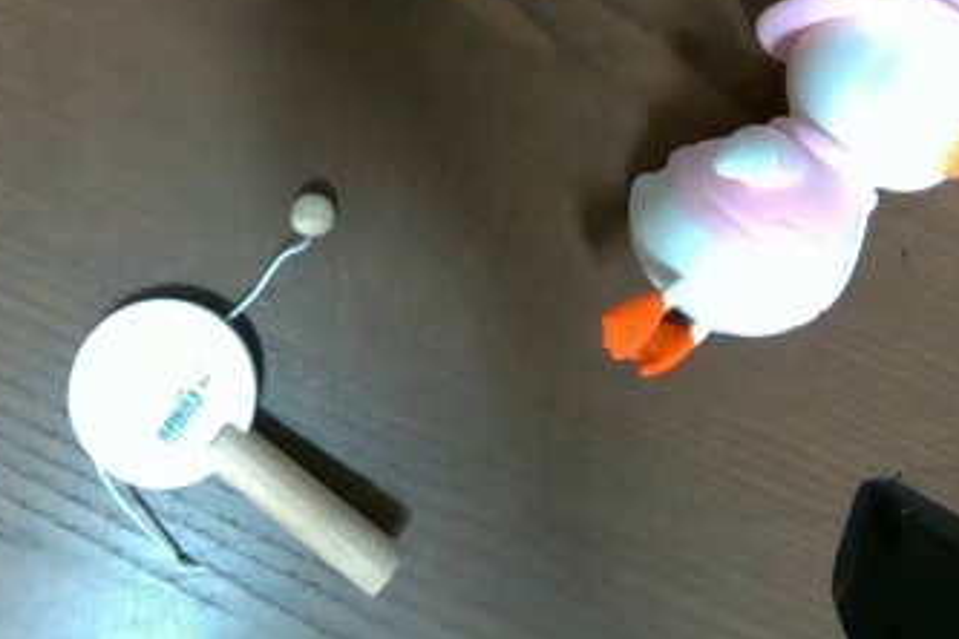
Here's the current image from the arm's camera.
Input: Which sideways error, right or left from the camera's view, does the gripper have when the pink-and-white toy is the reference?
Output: left
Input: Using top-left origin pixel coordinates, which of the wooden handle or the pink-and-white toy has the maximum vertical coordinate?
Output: the wooden handle
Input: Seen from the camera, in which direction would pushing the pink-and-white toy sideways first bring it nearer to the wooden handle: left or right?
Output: left
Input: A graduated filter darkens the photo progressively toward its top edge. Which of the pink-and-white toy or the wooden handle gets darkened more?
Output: the pink-and-white toy
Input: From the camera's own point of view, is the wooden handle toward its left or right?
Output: left
